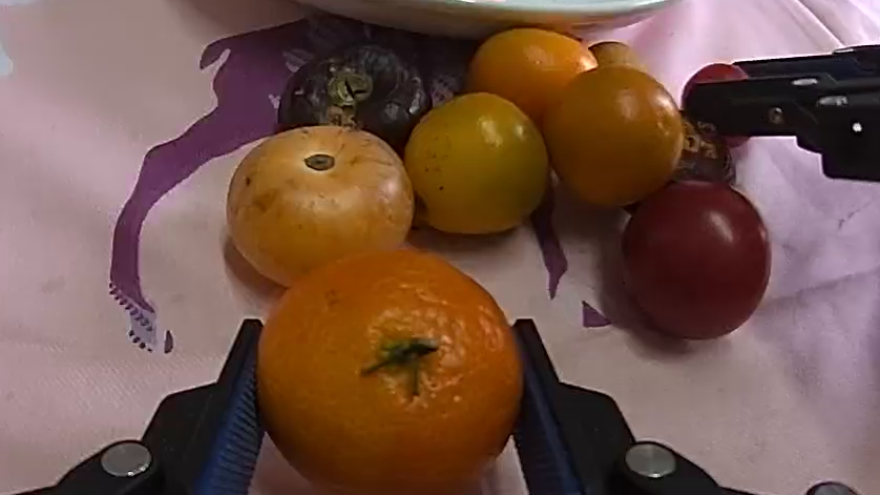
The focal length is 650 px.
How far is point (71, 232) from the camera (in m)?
0.16
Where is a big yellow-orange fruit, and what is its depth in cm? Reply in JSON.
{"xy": [385, 366], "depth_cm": 8.9}
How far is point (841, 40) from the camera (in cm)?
28.0
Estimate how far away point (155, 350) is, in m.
0.14
